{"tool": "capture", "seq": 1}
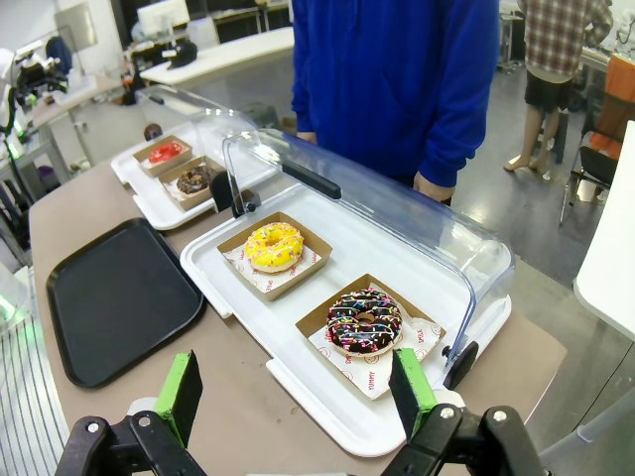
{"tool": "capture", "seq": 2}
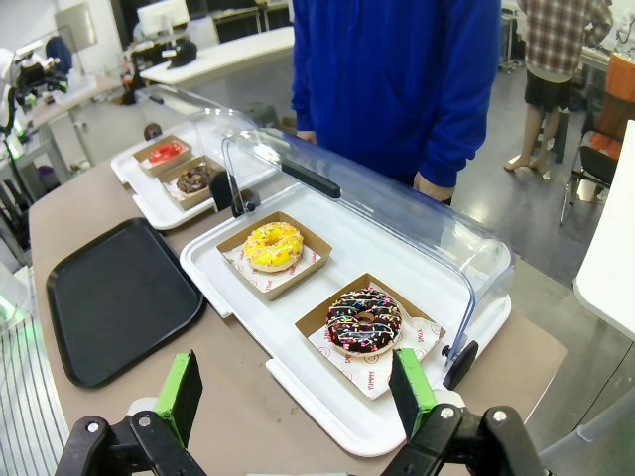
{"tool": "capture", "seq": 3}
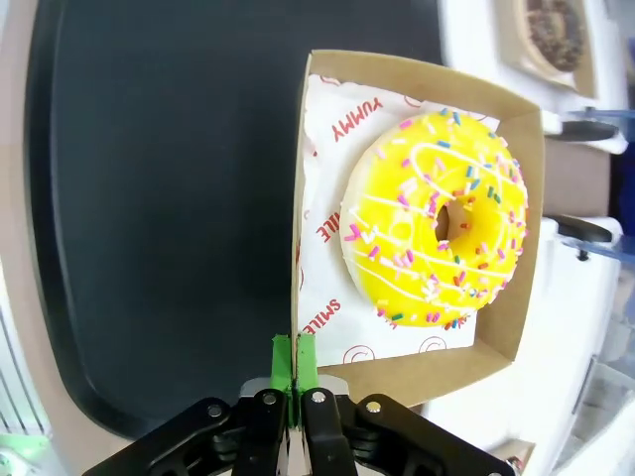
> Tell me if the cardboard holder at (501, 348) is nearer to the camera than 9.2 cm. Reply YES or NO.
NO
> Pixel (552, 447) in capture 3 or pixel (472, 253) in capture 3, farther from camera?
pixel (552, 447) in capture 3
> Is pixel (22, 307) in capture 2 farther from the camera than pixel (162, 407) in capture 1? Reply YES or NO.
YES
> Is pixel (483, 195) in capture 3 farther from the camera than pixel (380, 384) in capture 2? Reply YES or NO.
NO
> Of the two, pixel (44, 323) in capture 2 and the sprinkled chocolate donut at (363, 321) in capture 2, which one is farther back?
pixel (44, 323) in capture 2
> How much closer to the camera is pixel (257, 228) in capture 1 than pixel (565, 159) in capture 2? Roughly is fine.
162 cm
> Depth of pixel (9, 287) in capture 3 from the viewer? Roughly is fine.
17 cm
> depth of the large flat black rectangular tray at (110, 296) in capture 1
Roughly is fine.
55 cm
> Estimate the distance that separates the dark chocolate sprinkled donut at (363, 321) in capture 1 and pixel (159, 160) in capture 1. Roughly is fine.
68 cm
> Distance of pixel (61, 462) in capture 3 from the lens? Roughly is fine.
20 cm
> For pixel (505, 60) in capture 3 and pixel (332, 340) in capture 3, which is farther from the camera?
pixel (505, 60) in capture 3
